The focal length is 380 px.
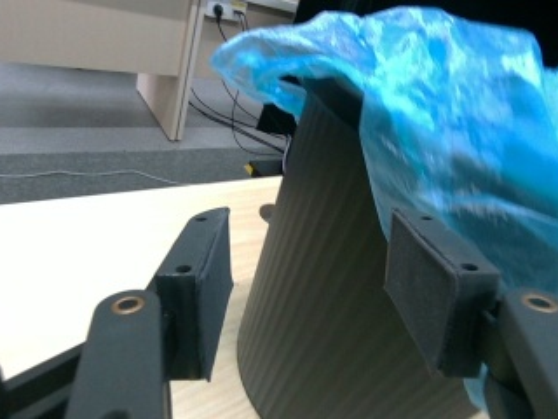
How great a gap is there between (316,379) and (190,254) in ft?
0.636

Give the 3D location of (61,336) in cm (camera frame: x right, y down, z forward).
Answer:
(-18.0, 10.5, 31.3)

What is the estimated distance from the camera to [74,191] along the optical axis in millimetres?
1331

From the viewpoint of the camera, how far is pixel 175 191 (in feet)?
1.662

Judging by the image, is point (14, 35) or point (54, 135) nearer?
point (14, 35)

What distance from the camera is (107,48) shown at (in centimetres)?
141.5

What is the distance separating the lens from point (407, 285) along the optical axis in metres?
0.093

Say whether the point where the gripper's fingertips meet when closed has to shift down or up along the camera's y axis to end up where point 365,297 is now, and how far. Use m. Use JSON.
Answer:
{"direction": "down", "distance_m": 0.038}

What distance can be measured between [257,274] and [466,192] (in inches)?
7.47

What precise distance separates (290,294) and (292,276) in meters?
0.013

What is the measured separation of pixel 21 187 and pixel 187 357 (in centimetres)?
145.9

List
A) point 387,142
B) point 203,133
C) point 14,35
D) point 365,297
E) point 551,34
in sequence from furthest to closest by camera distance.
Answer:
point 203,133 → point 14,35 → point 551,34 → point 365,297 → point 387,142

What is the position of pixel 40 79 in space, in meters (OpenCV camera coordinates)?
(-1.181, -0.645, 1.870)

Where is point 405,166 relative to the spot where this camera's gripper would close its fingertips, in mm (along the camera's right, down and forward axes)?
(37, -23, 26)

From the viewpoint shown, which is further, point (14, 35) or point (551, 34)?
point (14, 35)

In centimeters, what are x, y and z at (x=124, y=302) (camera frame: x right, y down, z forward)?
(-2.8, 1.7, 6.8)

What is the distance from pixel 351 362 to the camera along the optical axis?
0.216 meters

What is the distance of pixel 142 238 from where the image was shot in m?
0.423

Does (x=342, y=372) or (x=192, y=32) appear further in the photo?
(x=192, y=32)

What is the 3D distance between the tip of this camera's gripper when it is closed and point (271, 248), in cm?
15.3

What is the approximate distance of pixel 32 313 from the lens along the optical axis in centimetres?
32.0

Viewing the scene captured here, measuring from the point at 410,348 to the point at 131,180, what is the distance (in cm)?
145.0

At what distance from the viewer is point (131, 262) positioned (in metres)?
0.393

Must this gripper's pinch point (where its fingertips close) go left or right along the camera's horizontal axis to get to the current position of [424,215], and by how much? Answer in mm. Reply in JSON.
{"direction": "right", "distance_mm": 28}

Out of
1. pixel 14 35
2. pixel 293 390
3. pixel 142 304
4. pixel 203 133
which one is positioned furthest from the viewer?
pixel 203 133

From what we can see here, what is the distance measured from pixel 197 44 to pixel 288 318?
1.550 metres

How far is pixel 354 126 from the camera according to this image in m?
0.168
